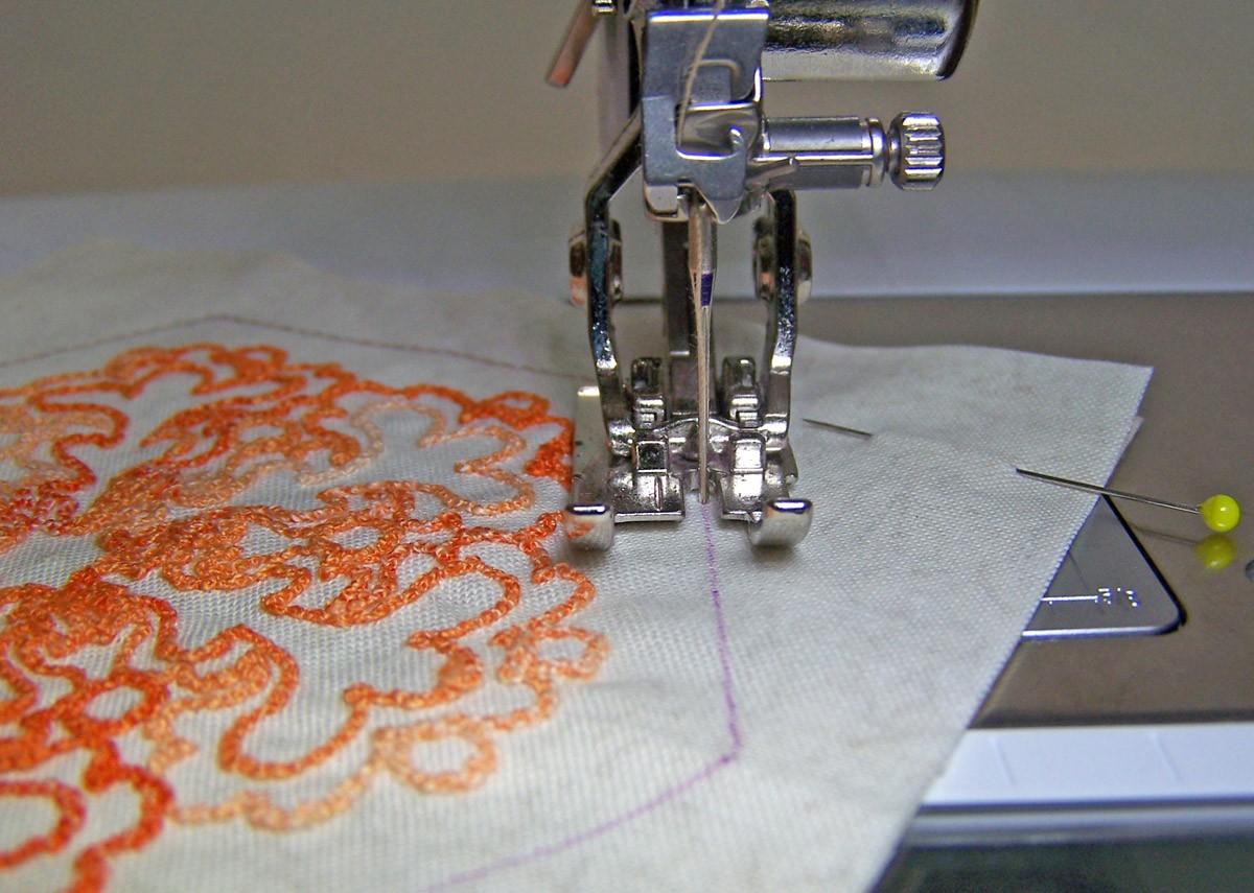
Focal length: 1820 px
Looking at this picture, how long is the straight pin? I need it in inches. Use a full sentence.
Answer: At its longest, the straight pin measures roughly 1.6 inches.
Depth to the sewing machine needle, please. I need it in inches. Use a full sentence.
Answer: The depth at the sewing machine needle is 5.9 inches.
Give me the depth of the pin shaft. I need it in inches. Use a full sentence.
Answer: The estimated depth of the pin shaft from the camera is 6.6 inches.
